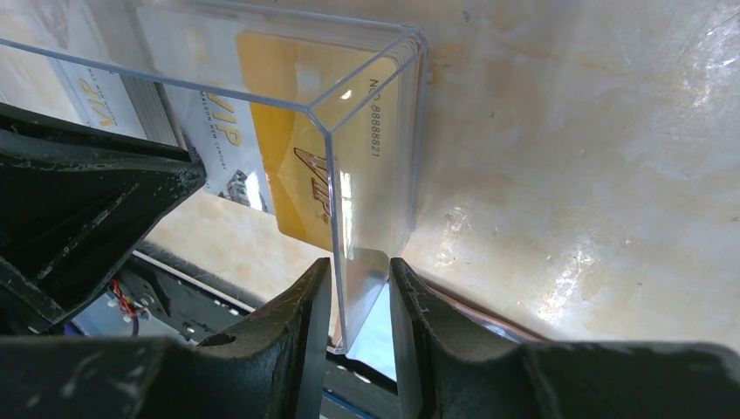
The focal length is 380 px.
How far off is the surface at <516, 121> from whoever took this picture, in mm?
Approximately 119 millimetres
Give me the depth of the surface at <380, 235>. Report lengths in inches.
Approximately 5.7 inches
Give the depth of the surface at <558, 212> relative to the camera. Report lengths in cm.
Approximately 13.1 centimetres
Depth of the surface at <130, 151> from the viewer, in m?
Approximately 0.161 metres
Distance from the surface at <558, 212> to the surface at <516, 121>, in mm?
Approximately 37 millimetres
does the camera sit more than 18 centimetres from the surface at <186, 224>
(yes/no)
Yes
